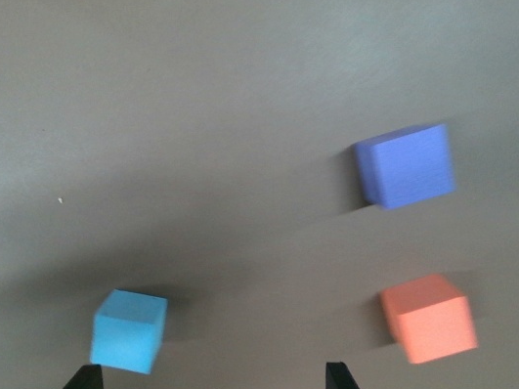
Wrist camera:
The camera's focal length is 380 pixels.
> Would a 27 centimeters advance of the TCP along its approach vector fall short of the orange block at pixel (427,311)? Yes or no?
no
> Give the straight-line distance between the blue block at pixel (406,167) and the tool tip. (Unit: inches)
9.8 inches
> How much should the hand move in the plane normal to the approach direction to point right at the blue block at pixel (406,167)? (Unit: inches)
6.1 inches to the right; 3.8 inches up
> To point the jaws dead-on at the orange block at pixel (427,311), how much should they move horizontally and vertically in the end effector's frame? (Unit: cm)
19.6 centimeters to the right; 4.1 centimeters down
